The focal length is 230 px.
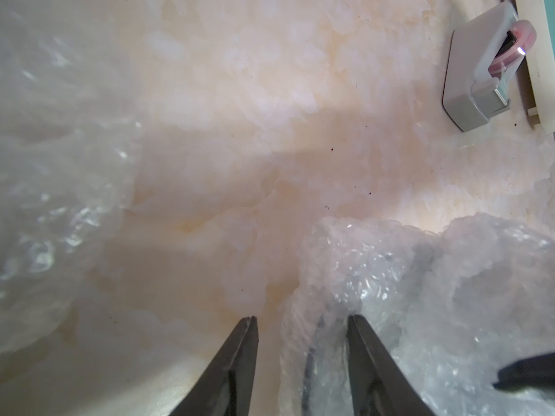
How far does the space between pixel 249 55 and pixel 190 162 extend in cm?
7.0

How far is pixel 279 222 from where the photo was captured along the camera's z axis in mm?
138

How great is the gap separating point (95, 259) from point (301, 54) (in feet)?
0.507

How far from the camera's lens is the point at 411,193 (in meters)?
0.193

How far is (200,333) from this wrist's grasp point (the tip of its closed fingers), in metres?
0.051

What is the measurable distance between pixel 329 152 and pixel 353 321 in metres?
0.104

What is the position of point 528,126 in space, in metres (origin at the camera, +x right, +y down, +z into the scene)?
(0.403, -0.122, 0.332)

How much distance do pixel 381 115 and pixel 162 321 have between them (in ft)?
0.640

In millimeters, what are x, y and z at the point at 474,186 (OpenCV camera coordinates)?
(221, -23, 240)

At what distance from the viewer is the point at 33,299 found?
9.5 centimetres

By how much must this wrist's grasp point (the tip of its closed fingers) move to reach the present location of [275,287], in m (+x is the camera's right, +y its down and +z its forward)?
(-0.010, -0.006, 0.038)

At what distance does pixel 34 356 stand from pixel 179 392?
0.055 m

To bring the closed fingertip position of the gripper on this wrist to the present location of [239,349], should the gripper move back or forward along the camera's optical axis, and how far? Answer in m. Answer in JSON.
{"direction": "back", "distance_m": 0.020}

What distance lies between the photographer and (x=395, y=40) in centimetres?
19.8

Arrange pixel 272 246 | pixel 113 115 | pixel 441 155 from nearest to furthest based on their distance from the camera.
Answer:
1. pixel 113 115
2. pixel 272 246
3. pixel 441 155

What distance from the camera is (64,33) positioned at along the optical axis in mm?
103

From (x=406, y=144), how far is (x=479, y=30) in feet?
0.507

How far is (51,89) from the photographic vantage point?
0.328 ft

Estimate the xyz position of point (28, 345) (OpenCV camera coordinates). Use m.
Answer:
(-0.088, 0.046, 0.094)

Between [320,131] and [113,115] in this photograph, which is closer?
[113,115]

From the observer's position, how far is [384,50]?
19.0cm

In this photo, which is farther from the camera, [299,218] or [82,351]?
[299,218]

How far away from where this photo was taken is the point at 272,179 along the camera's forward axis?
0.137m

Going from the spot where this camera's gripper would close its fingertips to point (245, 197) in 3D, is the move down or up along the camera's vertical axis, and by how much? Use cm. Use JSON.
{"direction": "up", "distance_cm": 5.4}

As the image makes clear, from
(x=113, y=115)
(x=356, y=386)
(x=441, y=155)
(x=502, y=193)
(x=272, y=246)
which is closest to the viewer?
(x=356, y=386)

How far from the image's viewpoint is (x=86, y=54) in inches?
4.15

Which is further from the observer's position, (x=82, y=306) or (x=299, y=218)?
(x=299, y=218)
